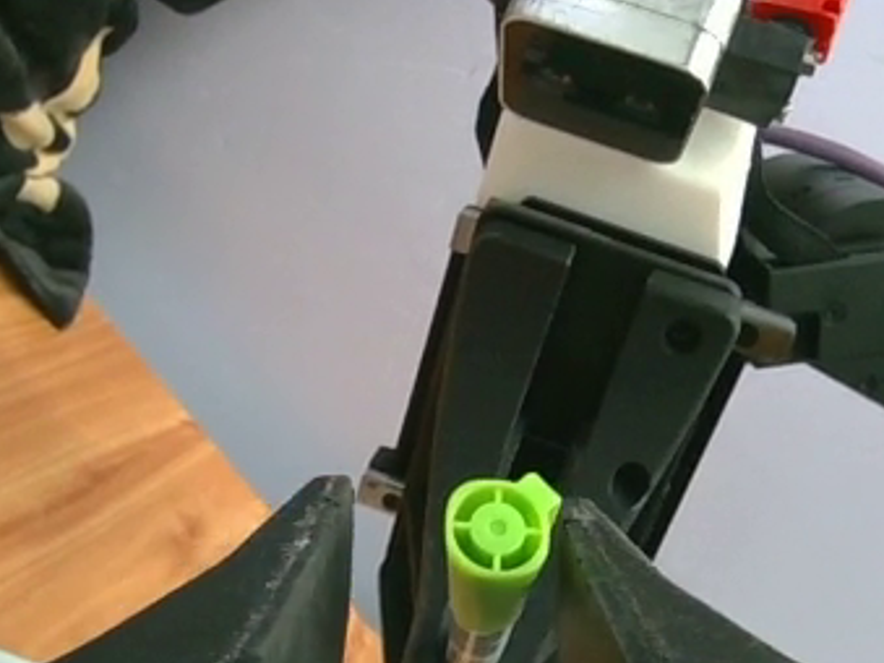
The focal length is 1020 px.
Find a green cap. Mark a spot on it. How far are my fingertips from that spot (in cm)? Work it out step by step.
Where the fingertips would meet: at (449, 515), depth: about 14.9 cm
Green cap: at (499, 520), depth: about 11.2 cm
Ahead = object depth - fingertip depth = 11.2 - 14.9 = -3.7 cm
Right of the fingertips: about 0.6 cm
Down from the fingertips: about -0.4 cm
Total distance = sqrt(ahead^2 + right^2 + down^2) = sqrt((-3.7)^2 + 0.6^2 + (-0.4)^2) = 3.8 cm
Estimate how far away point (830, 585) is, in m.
0.728
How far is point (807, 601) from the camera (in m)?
0.732
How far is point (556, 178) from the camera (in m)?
0.228
